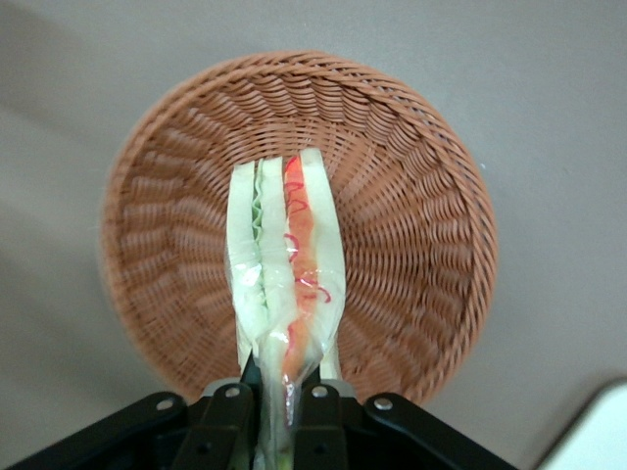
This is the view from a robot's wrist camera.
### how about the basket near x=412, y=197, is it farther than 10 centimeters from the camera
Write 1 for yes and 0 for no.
1

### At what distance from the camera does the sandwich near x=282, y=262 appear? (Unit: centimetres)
14.4 centimeters

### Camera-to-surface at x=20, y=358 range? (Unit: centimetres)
39.0 centimeters

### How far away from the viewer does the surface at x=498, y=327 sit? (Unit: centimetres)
32.5 centimeters

